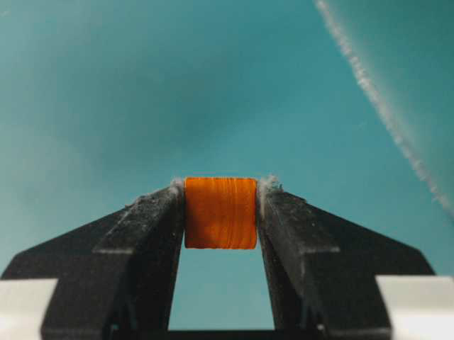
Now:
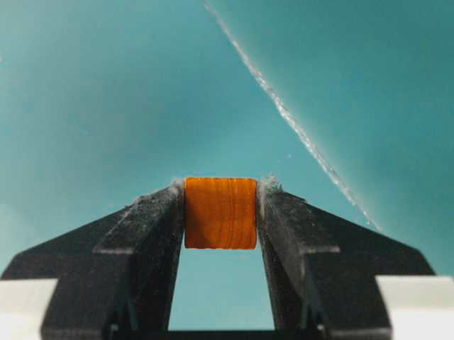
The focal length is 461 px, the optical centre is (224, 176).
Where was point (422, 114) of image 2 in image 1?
out of view
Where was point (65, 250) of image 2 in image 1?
on the gripper
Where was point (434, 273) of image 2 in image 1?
on the gripper
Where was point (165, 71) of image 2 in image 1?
[243, 28]
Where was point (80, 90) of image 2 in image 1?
[156, 39]
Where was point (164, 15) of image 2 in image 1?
out of view
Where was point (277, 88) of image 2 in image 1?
[356, 55]
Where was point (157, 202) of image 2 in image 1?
on the gripper
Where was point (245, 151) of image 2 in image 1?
[317, 116]
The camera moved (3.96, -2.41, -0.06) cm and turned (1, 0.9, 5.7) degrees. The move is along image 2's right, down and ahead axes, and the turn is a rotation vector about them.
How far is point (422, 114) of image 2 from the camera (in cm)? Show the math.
In image 1: out of view, so can't triangulate
Estimated depth: about 29.2 cm
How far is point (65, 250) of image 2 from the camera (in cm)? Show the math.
In image 1: it moves with the camera, so can't triangulate
Estimated depth: about 8.9 cm
